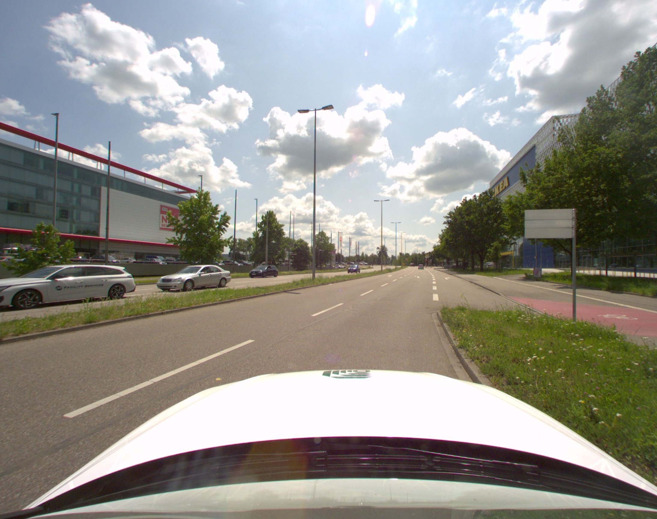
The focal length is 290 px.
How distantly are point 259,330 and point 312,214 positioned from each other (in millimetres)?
14630

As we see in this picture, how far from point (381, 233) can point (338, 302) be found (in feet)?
127

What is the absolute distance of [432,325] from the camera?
7.25 metres

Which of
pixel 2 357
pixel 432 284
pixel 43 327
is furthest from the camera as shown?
pixel 432 284

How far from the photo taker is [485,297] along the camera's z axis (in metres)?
14.4

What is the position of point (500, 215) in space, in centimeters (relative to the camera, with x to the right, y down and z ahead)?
(2966, -742, 4891)

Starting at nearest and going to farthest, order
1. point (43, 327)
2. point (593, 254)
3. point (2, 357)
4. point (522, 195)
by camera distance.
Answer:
point (2, 357), point (43, 327), point (522, 195), point (593, 254)

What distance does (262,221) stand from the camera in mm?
50049

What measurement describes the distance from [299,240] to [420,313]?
55825 millimetres

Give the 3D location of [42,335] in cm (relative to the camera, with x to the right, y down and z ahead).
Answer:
(-526, 139, 566)

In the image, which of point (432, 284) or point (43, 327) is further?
point (432, 284)

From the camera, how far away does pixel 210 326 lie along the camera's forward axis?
273 inches

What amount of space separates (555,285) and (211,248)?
33.9 m

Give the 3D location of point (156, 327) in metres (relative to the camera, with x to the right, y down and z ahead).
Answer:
(-3.82, 1.49, 6.72)

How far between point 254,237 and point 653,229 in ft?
158

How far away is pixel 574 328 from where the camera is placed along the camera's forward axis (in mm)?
5880

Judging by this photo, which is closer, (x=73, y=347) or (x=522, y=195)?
(x=73, y=347)

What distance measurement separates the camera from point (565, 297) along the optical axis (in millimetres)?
13339

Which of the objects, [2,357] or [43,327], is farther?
[43,327]

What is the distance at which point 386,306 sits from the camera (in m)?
10.9

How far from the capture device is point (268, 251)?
5006 cm

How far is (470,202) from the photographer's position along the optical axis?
52.4 meters

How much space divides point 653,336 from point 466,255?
75.5 metres
